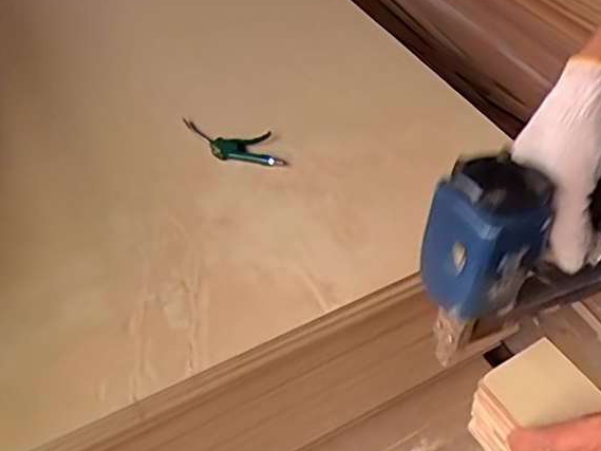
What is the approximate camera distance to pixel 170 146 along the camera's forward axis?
1.390m

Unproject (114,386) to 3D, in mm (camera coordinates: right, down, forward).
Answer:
(-275, 238, 920)

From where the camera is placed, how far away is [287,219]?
110.4 cm

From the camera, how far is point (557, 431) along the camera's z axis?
359 millimetres

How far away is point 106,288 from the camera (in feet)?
3.562

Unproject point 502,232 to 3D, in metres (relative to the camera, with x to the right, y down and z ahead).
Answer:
(0.118, 0.004, 0.353)

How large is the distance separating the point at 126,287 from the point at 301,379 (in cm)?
35.6

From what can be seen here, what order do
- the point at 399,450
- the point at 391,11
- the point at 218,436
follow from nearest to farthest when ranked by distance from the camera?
the point at 218,436
the point at 399,450
the point at 391,11

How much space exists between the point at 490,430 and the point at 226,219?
2.524ft

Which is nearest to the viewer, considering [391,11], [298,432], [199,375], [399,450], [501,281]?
[501,281]

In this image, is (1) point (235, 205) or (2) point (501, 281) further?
(1) point (235, 205)

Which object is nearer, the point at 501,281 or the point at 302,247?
the point at 501,281

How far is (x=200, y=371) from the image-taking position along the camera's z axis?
0.913m

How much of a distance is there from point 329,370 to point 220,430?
212 mm

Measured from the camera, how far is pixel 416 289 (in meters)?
1.054

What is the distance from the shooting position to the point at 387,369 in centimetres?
117.0

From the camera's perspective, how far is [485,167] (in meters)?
0.376

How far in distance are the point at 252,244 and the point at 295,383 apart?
25.1cm

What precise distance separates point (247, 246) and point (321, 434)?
1.314 ft

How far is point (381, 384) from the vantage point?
1187 millimetres

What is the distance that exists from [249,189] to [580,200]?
85.0cm

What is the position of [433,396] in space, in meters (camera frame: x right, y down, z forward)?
(0.284, 0.365, 1.293)

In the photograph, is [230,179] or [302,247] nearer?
[302,247]
